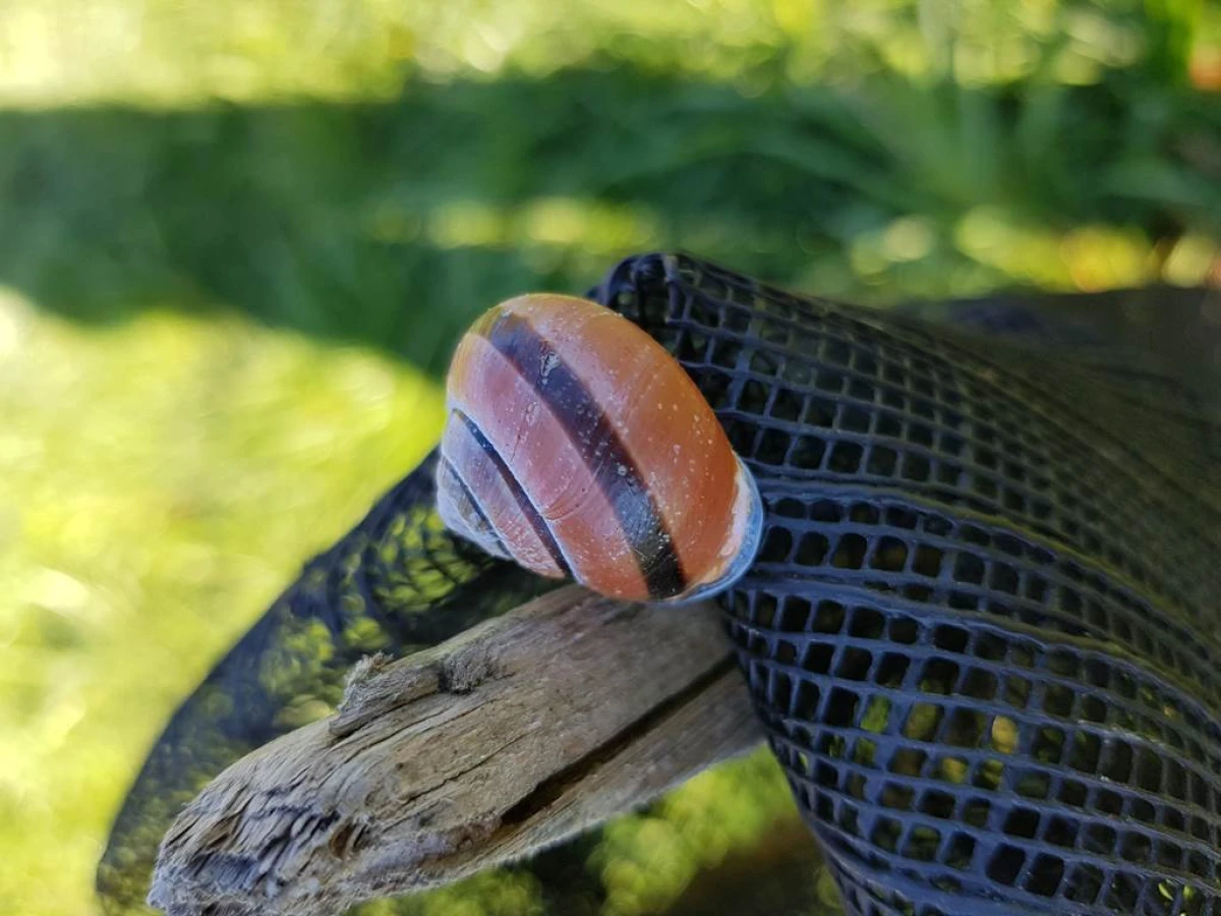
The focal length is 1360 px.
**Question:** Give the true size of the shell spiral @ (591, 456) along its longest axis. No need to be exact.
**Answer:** 21 millimeters.

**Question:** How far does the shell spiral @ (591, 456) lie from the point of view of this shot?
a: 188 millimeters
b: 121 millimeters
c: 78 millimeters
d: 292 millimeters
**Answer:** c

